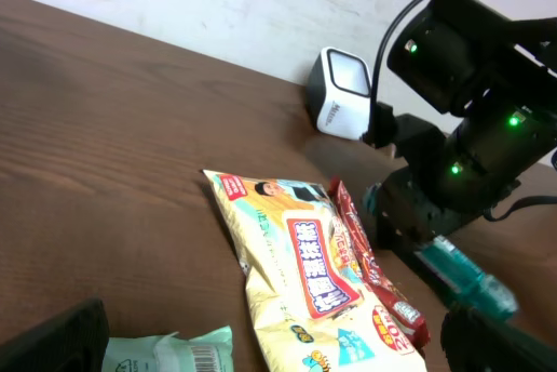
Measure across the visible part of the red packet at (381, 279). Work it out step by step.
Physical size: about 15.8 cm
Edge pixels: (329, 193), (423, 347)
Size in pixels = sqrt((423 - 329)^2 + (347 - 193)^2) = 180 px
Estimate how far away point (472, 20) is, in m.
0.225
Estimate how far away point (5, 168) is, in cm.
26.9
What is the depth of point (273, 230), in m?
0.273
